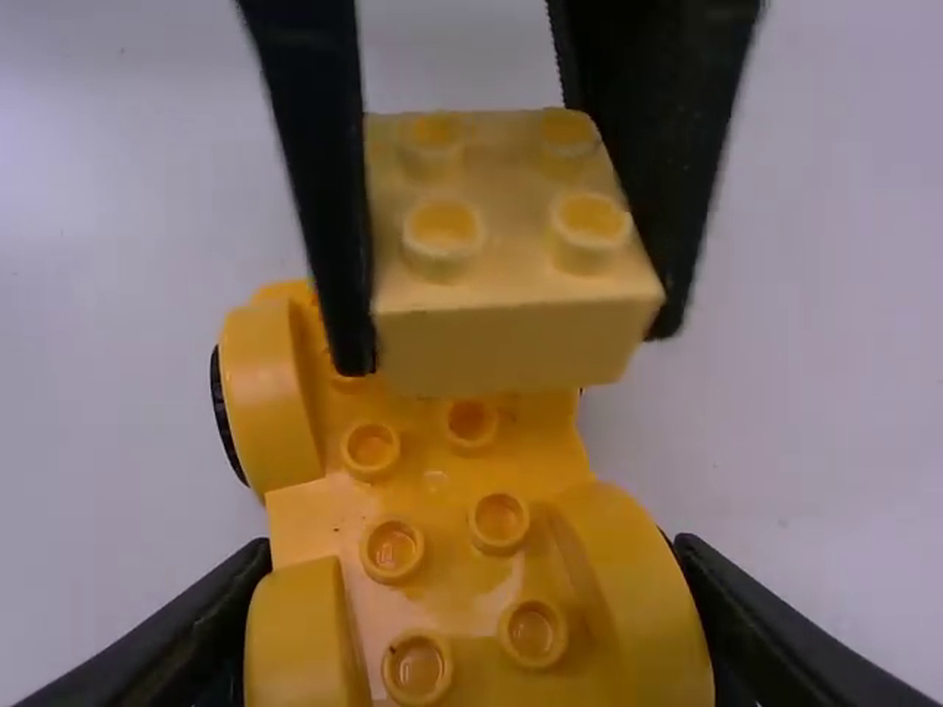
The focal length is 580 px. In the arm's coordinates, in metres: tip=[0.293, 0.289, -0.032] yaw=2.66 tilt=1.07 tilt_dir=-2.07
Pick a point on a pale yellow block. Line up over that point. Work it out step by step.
Pale yellow block: at (501, 282)
Going straight down, the gripper lands at: (477, 572)
Error right in the image ~ 0.001 m
Error up in the image ~ 0.016 m
Image right, in the arm's axes = (cos(yaw), sin(yaw)) = (cos(2.66), sin(2.66)) = (-0.886, 0.463)
Image up, in the arm's axes = (-sin(yaw), cos(yaw)) = (-0.463, -0.886)
Move = error right * image right + error up * image up = 0.001 * (-0.886, 0.463) + 0.016 * (-0.463, -0.886) = (-0.008, -0.014) m
New position = tip + move = (0.293, 0.289) + (-0.008, -0.014) = (0.285, 0.275) m
Length of the move = sqrt((-0.008)**2 + (-0.014)**2) = 0.016 m
Lined up before the move (within 0.02 m)? 0.016 < 0.02, so yes
